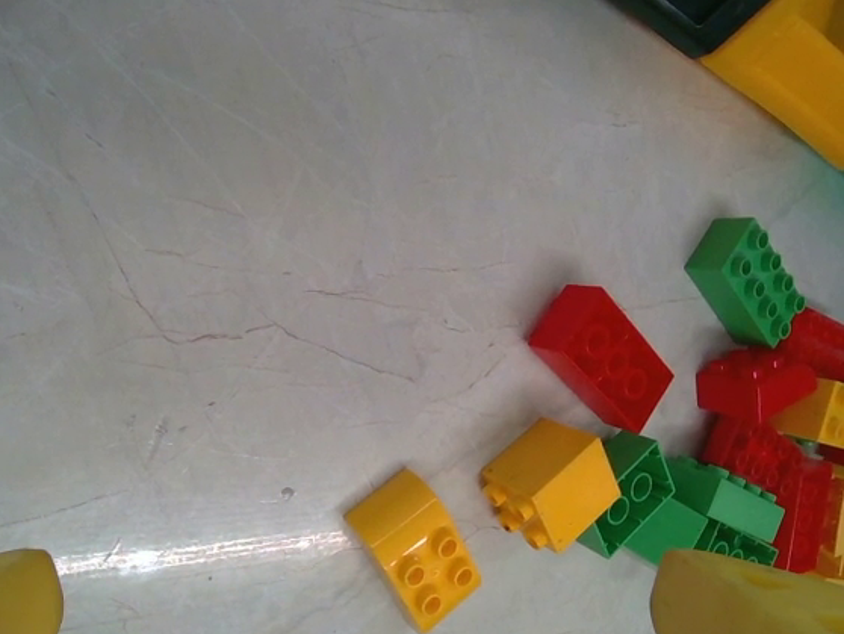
If you crop this photo from the top edge downward, is the red lego at (583, 335) the last of the two to be cut away, compared with the yellow cube at (549, 484)? Format: JSON
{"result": "no"}
Would you disagree or agree that, from the camera's view, the yellow cube at (549, 484) is not on the gripper's left? Format: JSON
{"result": "agree"}
